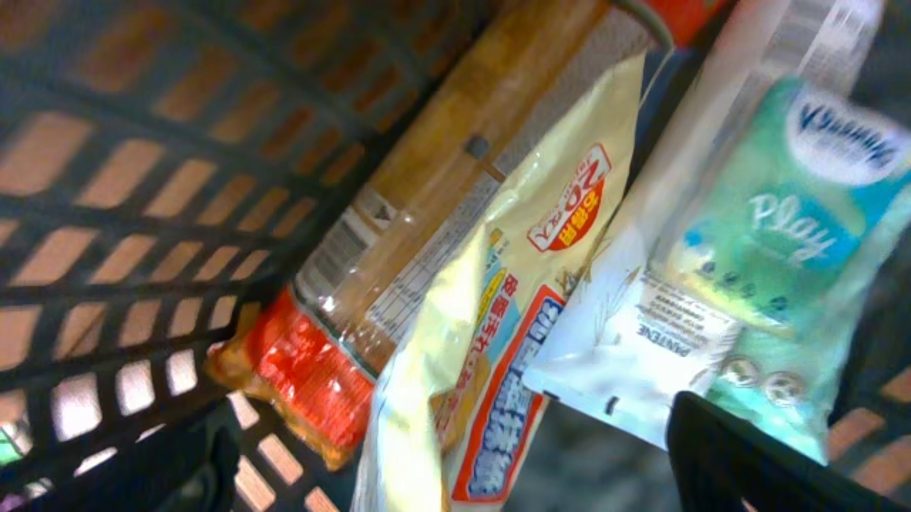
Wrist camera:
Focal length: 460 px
Along the gripper's axis, how far is the packet at (501, 286) ahead of the jaws? -> approximately 6.8 cm
quick check: the packet at (501, 286) left or right of the tool tip -> right
